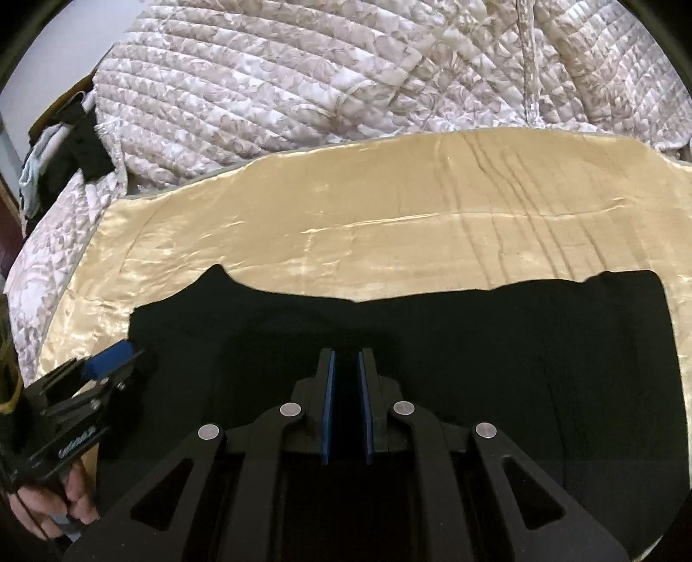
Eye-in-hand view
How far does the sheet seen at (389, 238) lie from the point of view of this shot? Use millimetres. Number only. 180
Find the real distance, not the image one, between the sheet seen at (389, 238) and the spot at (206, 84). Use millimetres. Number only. 412
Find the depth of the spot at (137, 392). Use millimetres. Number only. 140
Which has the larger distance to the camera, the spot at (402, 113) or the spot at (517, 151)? spot at (402, 113)
